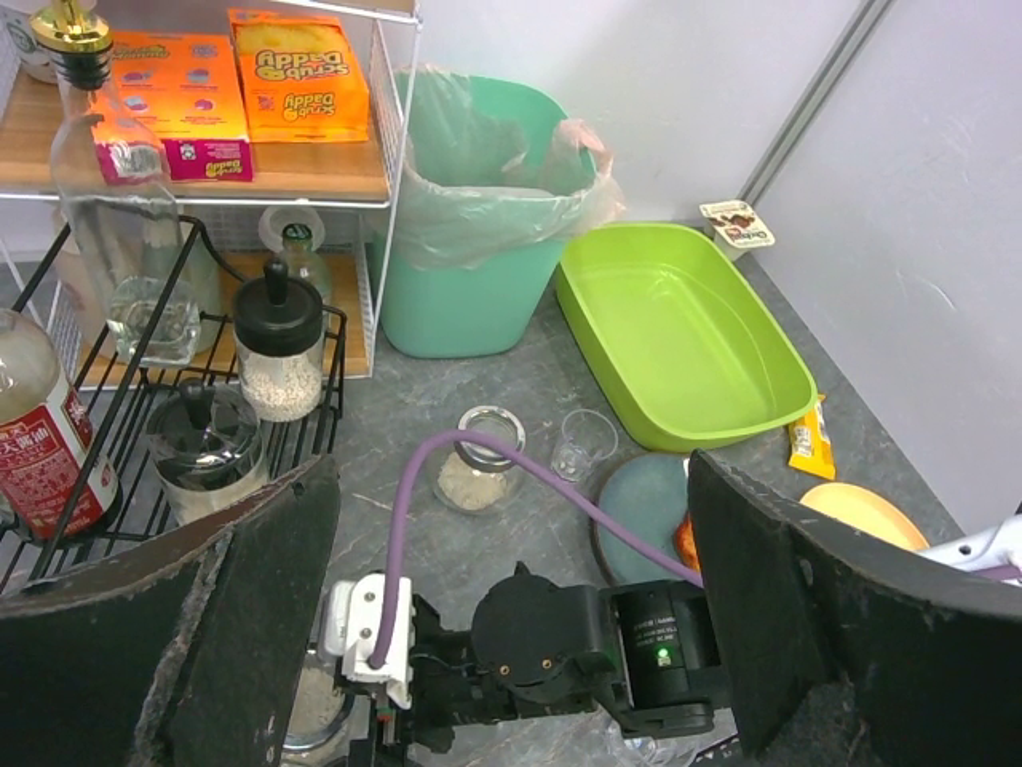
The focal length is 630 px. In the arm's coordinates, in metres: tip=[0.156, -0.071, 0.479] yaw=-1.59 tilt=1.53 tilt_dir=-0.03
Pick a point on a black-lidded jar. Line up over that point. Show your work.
Black-lidded jar: pixel (278, 307)
Spot straight below the gripper: (405, 700)
Gap right in the image ≈ -0.119 m
Gap up in the image ≈ 0.237 m
Image right, in the arm's axes = (cos(yaw), sin(yaw)) = (cos(-1.59), sin(-1.59)) = (-0.019, -1.000)
Image up, in the arm's axes = (-sin(yaw), cos(yaw)) = (1.000, -0.019)
Move = gap right × image right + gap up × image up = -0.119 × (-0.019, -1.000) + 0.237 × (1.000, -0.019) = (0.239, 0.114) m
New position = tip + move = (0.156, -0.071) + (0.239, 0.114) = (0.395, 0.043) m
Distance to move = √(0.239² + 0.114²) = 0.265 m
Lined up to begin with (within 0.02 m)? 0.265 ≥ 0.02, so no
